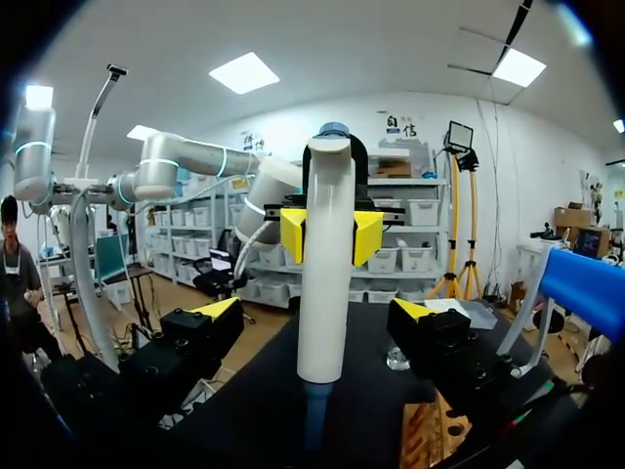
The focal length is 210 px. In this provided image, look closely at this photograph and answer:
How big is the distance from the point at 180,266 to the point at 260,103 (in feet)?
8.88

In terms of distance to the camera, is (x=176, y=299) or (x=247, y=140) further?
(x=247, y=140)

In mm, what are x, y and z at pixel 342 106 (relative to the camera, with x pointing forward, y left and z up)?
(2286, -325, 1534)

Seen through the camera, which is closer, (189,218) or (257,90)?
(257,90)

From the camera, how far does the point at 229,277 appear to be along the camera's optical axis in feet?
5.65

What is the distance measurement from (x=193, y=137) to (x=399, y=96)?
139.74 inches

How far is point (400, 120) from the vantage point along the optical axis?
2.08 meters

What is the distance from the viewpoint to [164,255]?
3020mm

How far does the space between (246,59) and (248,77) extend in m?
0.34

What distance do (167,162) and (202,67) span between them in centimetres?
197.9

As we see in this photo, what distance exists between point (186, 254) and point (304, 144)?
2291mm

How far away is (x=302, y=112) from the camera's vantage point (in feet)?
8.05

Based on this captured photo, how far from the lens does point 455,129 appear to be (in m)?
1.25

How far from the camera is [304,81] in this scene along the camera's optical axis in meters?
1.97

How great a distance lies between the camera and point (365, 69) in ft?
5.57

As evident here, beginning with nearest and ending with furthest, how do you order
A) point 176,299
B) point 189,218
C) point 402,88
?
point 402,88, point 176,299, point 189,218

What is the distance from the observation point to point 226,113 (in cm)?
257.5

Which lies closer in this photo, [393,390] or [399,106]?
[393,390]

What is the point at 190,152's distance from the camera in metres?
0.47

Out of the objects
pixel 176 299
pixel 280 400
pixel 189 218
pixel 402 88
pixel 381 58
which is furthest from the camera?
pixel 189 218

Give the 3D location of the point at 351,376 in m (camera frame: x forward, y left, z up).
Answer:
(0.325, -0.068, -0.293)

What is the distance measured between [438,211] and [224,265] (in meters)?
2.13

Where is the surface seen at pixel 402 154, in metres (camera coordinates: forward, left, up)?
(1.728, -0.806, 0.684)
